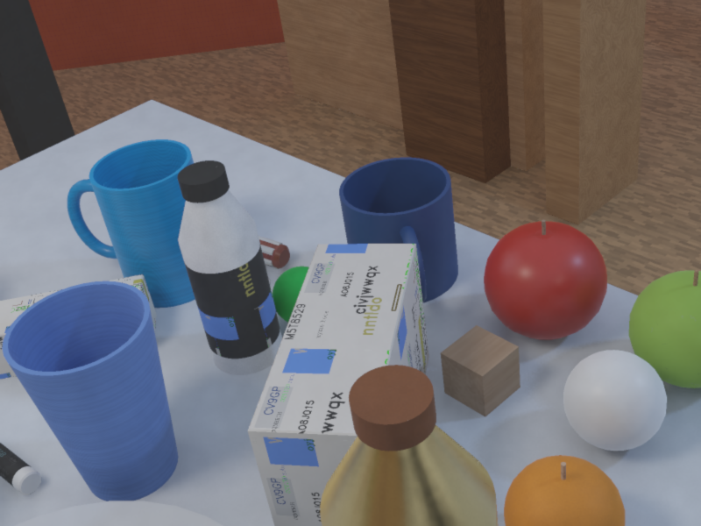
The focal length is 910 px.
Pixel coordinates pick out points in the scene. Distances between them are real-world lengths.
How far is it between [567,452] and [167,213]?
324 mm

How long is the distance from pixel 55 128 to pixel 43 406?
4.905 feet

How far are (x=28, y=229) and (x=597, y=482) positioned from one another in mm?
584

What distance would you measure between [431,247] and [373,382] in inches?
12.71

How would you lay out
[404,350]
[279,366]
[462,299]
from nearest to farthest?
1. [279,366]
2. [404,350]
3. [462,299]

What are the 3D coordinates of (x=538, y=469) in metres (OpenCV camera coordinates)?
(0.094, 0.103, 0.454)

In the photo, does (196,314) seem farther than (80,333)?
Yes

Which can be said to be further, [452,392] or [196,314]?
[196,314]

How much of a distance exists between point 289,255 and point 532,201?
145.1 centimetres

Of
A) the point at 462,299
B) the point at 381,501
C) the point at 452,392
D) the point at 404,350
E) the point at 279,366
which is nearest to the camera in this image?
the point at 381,501

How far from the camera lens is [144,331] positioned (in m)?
0.494

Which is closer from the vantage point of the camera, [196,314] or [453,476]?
[453,476]

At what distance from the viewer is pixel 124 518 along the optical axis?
0.508 meters

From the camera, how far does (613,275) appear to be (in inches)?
71.78

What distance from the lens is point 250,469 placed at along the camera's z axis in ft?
1.812

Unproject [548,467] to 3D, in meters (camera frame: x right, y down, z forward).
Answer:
(0.098, 0.102, 0.453)

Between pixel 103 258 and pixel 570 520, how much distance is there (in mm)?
480

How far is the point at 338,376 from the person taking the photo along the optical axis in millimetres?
470

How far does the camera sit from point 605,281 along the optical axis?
58.5 cm

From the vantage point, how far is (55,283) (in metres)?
0.751

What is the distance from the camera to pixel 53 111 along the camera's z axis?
1861 millimetres

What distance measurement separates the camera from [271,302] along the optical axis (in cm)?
61.4

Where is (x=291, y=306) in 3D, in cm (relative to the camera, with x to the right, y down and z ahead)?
(-4.1, 3.0, 63.4)
